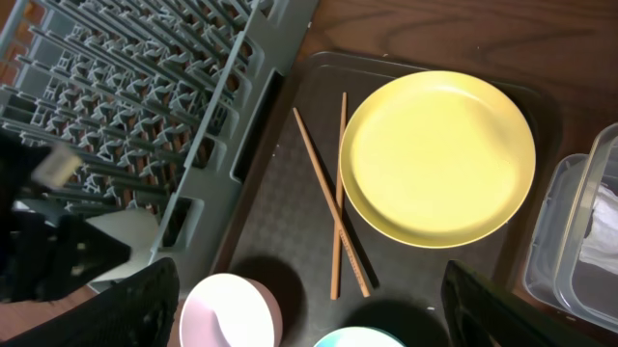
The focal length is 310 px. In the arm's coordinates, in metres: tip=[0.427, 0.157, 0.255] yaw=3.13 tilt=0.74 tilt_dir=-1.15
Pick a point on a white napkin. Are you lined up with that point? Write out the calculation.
White napkin: at (600, 246)
Spot straight below the gripper: (394, 258)
Error right in the picture ≈ 0.169 m
Error up in the picture ≈ 0.014 m
Picture right, in the arm's axes = (cos(yaw), sin(yaw)) = (cos(3.13), sin(3.13)) = (-1.000, 0.012)
Picture up, in the arm's axes = (-sin(yaw), cos(yaw)) = (-0.012, -1.000)
Move = error right × picture right + error up × picture up = 0.169 × (-1.000, 0.012) + 0.014 × (-0.012, -1.000) = (-0.169, -0.012) m
Goal = tip + move = (0.427, 0.157) + (-0.169, -0.012) = (0.258, 0.145) m
Length of the move = √((-0.169)² + (-0.012)²) = 0.169 m
Lined up (within 0.02 m)? 0.169 ≥ 0.02, so no
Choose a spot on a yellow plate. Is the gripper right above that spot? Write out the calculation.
Yellow plate: at (436, 155)
Spot straight below the gripper: (394, 258)
Error right in the picture ≈ 0.050 m
Error up in the picture ≈ 0.108 m
Picture right, in the arm's axes = (cos(yaw), sin(yaw)) = (cos(3.13), sin(3.13)) = (-1.000, 0.012)
Picture up, in the arm's axes = (-sin(yaw), cos(yaw)) = (-0.012, -1.000)
Move = error right × picture right + error up × picture up = 0.050 × (-1.000, 0.012) + 0.108 × (-0.012, -1.000) = (-0.051, -0.107) m
Goal = tip + move = (0.427, 0.157) + (-0.051, -0.107) = (0.376, 0.050) m
Length of the move = √((-0.051)² + (-0.107)²) = 0.119 m
Lined up (within 0.02 m)? 0.119 ≥ 0.02, so no
